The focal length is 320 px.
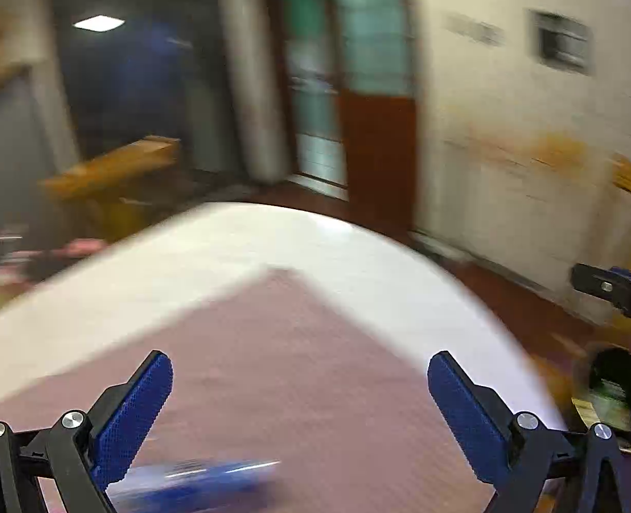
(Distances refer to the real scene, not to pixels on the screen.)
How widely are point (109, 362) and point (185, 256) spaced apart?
266mm

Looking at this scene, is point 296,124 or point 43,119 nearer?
point 43,119

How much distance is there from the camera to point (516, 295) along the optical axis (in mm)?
1441

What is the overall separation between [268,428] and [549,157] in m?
1.532

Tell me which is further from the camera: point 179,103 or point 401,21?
point 179,103

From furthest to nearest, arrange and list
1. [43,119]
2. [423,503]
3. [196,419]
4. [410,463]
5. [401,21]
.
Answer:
[401,21] → [43,119] → [196,419] → [410,463] → [423,503]

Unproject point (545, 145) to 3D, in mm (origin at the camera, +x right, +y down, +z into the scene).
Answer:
(1056, -506, 1099)

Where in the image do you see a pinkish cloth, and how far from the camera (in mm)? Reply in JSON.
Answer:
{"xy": [300, 379], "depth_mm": 332}

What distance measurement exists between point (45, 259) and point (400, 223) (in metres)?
2.215

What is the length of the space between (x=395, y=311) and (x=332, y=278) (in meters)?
0.115

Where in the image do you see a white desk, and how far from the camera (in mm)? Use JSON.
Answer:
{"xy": [311, 250], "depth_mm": 552}

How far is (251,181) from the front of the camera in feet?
9.555

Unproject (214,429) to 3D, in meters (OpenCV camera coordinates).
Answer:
(-0.103, 0.180, 0.281)

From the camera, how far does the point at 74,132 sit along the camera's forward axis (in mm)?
1723

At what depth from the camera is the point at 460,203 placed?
65.26 inches

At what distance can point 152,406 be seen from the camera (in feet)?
0.283

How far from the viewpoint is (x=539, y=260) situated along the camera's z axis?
1362 mm

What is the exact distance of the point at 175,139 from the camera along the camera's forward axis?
8.009 ft

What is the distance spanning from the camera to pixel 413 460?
0.238m
